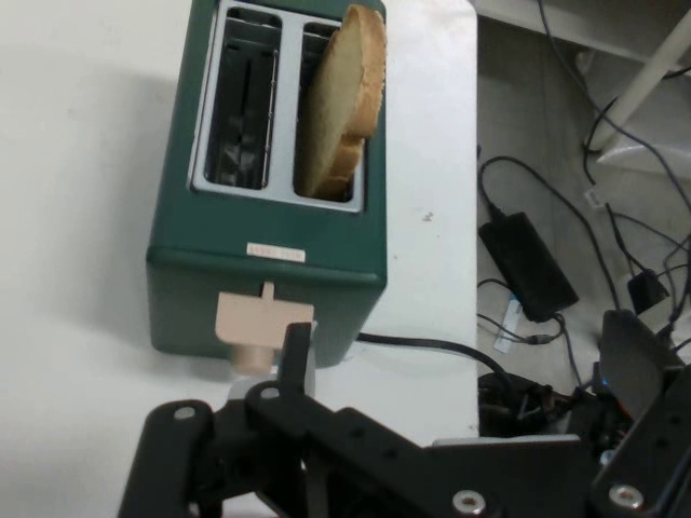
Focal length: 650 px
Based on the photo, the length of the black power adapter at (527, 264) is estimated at 0.230 metres.
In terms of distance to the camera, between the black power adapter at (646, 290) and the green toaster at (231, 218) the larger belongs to the black power adapter.
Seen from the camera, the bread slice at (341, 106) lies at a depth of 0.374 metres.
